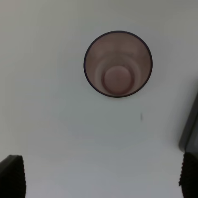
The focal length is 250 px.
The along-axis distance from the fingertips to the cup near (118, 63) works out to 24.2 cm.
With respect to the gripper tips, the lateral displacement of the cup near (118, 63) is 2.9 cm right.
